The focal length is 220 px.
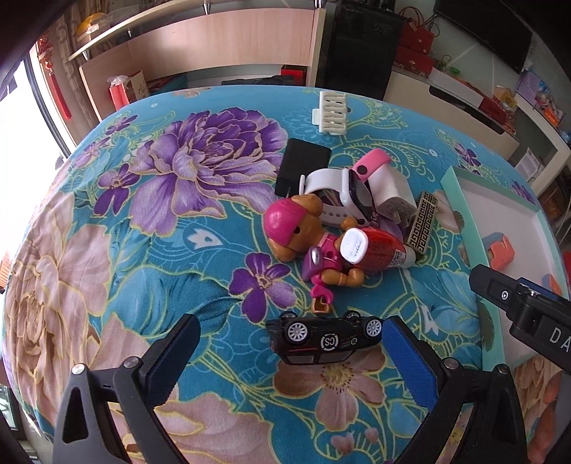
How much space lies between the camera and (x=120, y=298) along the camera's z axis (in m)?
0.132

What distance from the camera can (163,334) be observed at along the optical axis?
126 millimetres

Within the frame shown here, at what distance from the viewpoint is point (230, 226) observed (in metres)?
0.170

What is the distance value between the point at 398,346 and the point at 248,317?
0.305 ft

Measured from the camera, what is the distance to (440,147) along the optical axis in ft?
0.841

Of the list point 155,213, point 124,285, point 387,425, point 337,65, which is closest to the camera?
point 387,425

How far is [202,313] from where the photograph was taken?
13.6 cm

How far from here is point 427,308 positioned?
14.8 cm

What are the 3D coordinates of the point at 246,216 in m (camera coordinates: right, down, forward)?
(-0.036, -0.029, 0.176)

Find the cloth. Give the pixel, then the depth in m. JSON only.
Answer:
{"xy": [178, 250], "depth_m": 0.156}

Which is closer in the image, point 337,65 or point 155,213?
point 155,213

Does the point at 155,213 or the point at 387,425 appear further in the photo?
the point at 155,213

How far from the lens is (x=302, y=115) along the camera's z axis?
0.825 feet

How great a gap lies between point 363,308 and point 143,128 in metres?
0.371

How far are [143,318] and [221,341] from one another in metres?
0.063

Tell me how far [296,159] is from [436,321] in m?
0.180

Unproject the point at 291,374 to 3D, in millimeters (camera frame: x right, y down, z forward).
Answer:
(1, 77, 122)

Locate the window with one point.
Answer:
(21, 118)

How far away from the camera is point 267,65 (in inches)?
41.78
